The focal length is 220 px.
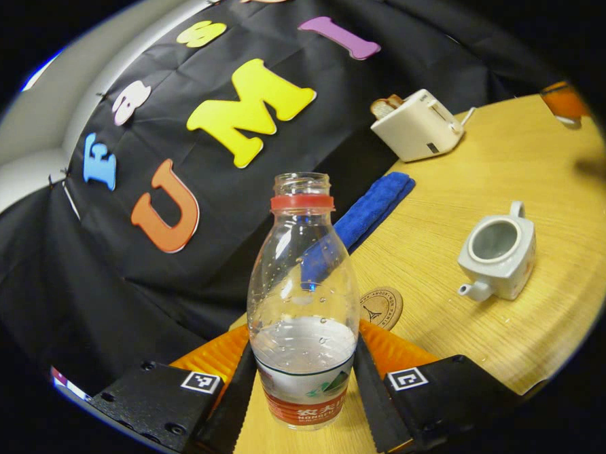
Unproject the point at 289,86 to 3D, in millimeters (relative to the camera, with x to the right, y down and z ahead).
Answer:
(-41, -474, 518)

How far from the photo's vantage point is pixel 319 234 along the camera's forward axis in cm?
9.9

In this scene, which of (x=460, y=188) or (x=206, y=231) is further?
(x=206, y=231)

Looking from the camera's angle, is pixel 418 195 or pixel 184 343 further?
pixel 184 343

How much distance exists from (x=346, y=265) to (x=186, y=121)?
718 millimetres

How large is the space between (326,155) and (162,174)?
0.538 metres

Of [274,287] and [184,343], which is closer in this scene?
[274,287]

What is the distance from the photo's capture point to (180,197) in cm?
61.5

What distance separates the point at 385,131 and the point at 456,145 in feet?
0.597

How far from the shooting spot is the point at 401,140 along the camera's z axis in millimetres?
452

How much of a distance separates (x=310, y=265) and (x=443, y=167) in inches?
17.40

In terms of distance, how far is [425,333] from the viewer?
0.161m

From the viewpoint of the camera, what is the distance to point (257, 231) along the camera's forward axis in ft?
2.046

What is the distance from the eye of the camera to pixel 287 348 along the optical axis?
0.087 meters

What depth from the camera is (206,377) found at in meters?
0.064

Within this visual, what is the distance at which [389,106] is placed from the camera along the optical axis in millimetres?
415

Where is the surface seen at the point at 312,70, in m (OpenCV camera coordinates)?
(0.028, -0.554, 0.510)
